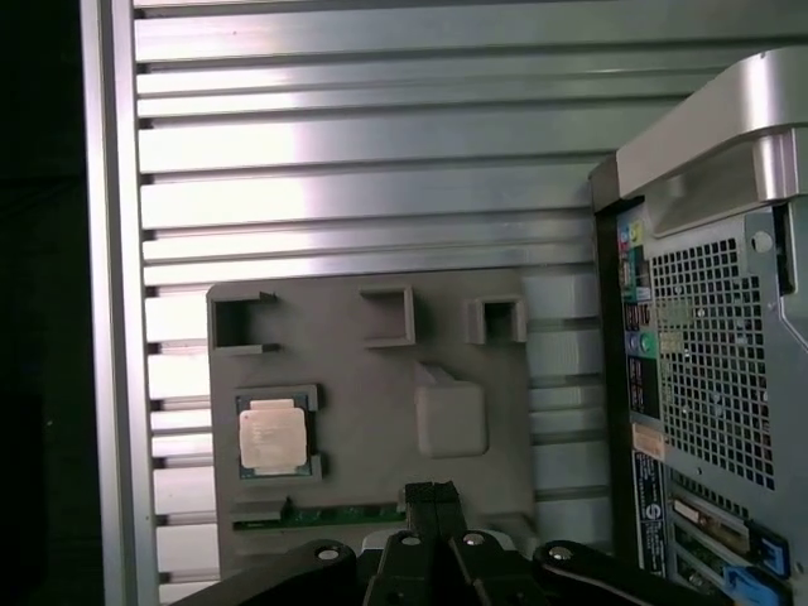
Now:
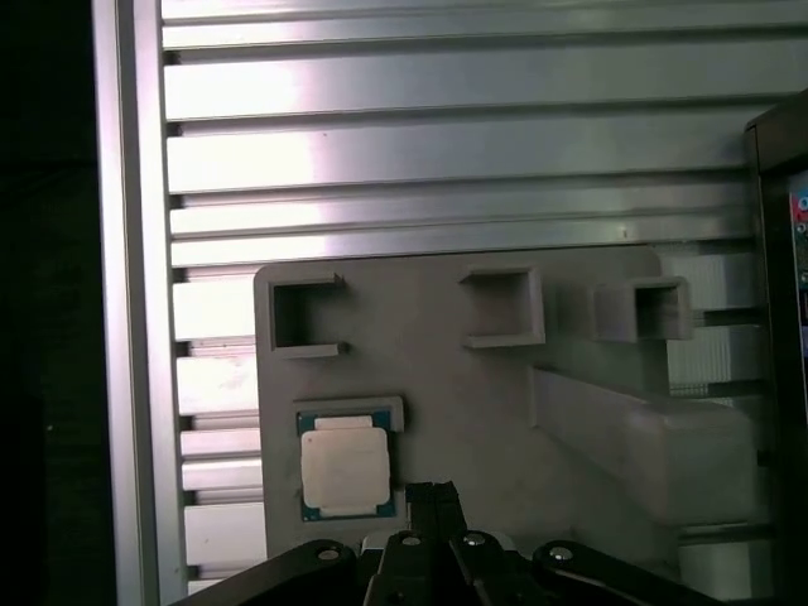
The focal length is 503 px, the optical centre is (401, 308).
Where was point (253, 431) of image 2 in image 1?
[206, 411]
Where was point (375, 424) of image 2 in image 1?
[296, 405]
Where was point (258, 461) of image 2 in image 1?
[209, 434]
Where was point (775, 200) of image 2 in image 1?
[607, 233]
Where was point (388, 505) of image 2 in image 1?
[305, 466]
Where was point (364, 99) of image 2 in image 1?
[293, 155]
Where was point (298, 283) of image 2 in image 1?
[234, 299]
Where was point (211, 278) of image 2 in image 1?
[175, 293]
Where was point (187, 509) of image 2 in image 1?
[156, 471]
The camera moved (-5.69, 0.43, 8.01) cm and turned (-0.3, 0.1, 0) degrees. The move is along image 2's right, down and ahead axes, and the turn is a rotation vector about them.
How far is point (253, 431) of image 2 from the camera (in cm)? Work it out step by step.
Same point in image 1: (206, 411)
Lens distortion: small
With the camera's turn undone = (206, 411) rotated by (0.3, -0.1, 0) degrees = (205, 408)
Disparity in x = 205 - 253 = -48 px
Pixels from centre = 205 - 401 = -196 px
Depth = (focal length * move right - pixels from centre * move ahead) / disparity = (503 * (-5.69) - (-196) * 8.01) / (-48) = (-2862.07 - (-1569.96)) / (-48) = -1292.11 / (-48) = 26.9 cm
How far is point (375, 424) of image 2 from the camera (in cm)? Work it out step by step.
Same point in image 1: (296, 405)
Lens distortion: small
With the camera's turn undone = (296, 405) rotated by (0.3, -0.1, 0) degrees = (295, 402)
Disparity in x = 295 - 375 = -80 px
Pixels from centre = 295 - 401 = -106 px
Depth = (focal length * move right - pixels from centre * move ahead) / disparity = (503 * (-5.69) - (-106) * 8.01) / (-80) = (-2862.07 - (-849.06)) / (-80) = -2013.01 / (-80) = 25.2 cm
